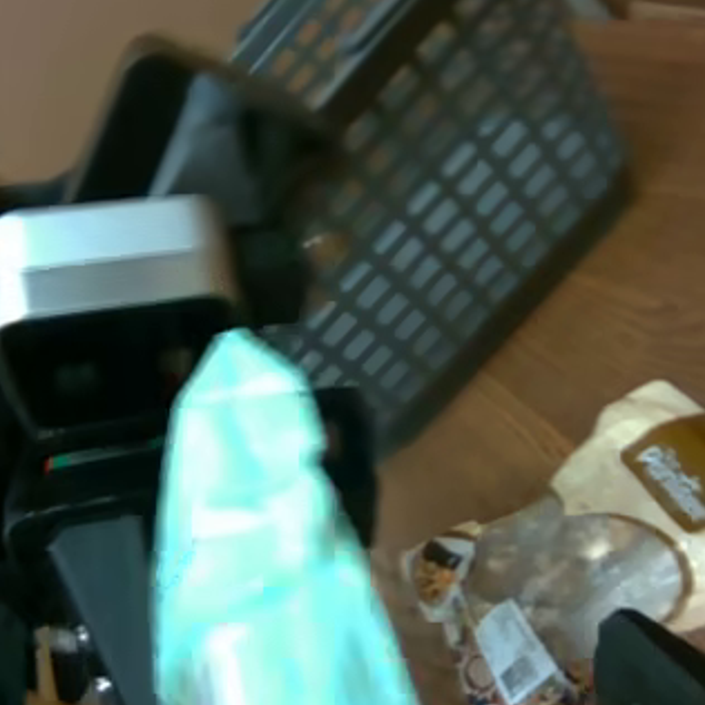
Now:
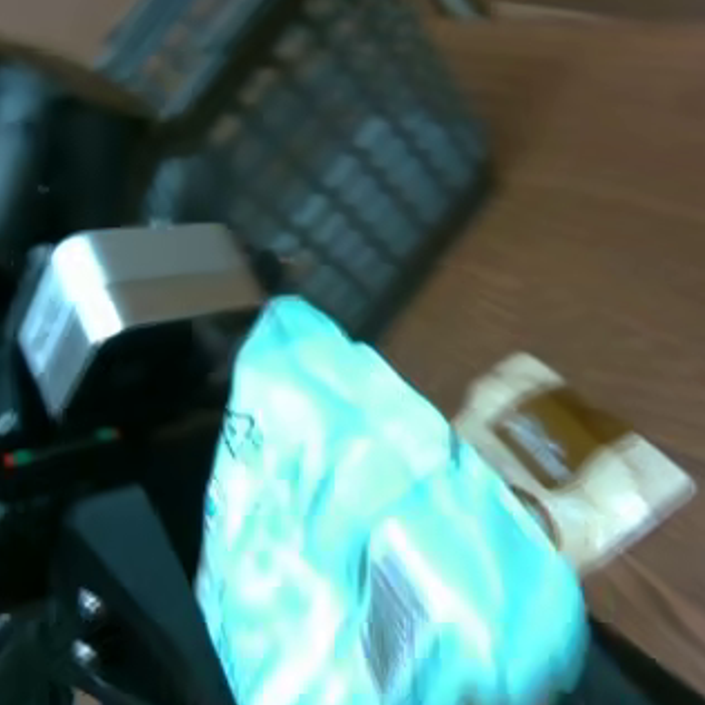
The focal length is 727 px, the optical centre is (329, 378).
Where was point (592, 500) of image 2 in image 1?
out of view
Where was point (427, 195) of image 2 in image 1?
[559, 203]
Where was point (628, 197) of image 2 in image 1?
out of view
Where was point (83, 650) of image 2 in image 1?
moved
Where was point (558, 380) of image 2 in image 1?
[700, 412]
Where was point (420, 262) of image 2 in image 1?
[546, 274]
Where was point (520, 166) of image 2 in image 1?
[662, 177]
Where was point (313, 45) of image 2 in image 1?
[456, 46]
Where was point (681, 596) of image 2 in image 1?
out of view
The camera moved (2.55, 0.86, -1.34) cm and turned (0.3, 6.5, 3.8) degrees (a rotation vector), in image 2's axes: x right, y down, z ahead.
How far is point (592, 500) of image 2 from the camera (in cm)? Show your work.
Same point in image 1: out of view, so can't triangulate
Estimated depth ≈ 42.1 cm
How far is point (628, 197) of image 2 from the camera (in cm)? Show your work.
Same point in image 1: out of view, so can't triangulate
Estimated depth ≈ 53.3 cm
